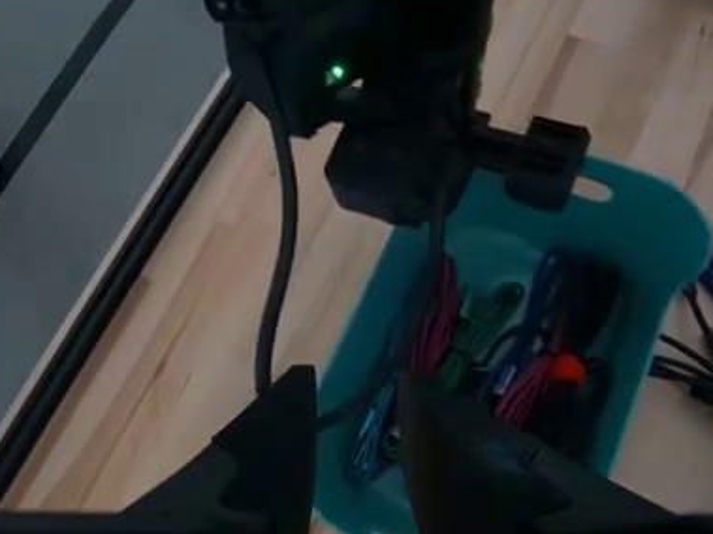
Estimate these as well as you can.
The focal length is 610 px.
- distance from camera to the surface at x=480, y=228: 512 mm
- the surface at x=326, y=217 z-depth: 544 mm
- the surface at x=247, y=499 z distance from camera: 60 mm
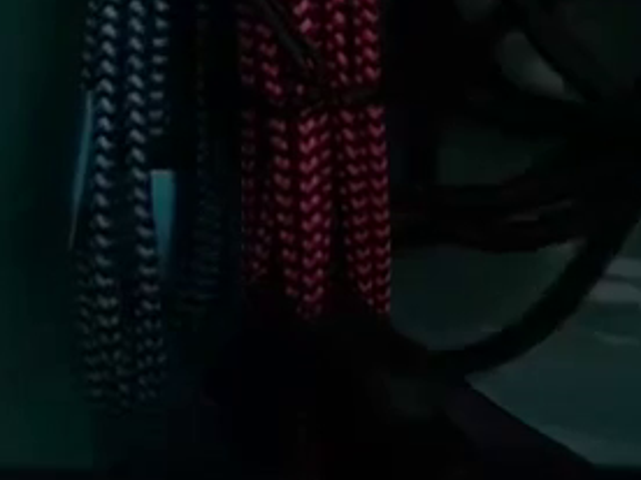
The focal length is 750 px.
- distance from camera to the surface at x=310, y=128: 104 mm
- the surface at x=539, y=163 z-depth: 123 mm
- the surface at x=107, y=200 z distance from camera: 115 mm
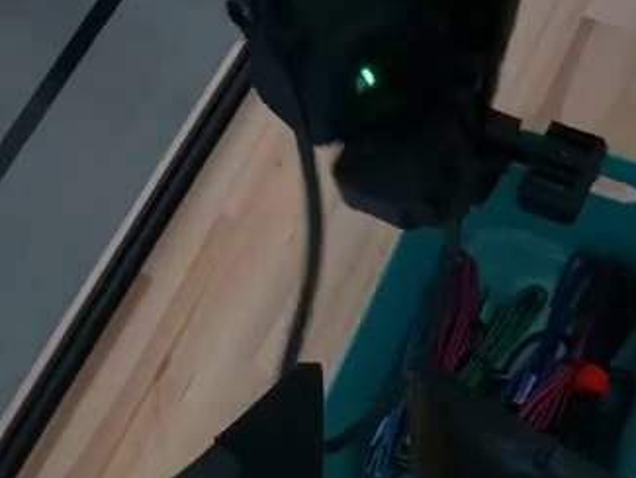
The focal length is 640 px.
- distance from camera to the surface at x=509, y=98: 557 mm
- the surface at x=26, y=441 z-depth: 507 mm
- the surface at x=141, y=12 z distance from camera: 1798 mm
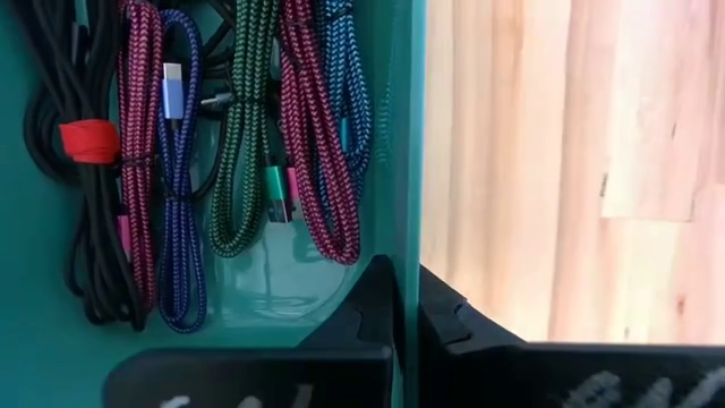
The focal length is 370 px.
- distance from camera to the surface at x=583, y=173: 191 mm
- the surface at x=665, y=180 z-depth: 189 mm
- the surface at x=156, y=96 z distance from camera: 166 mm
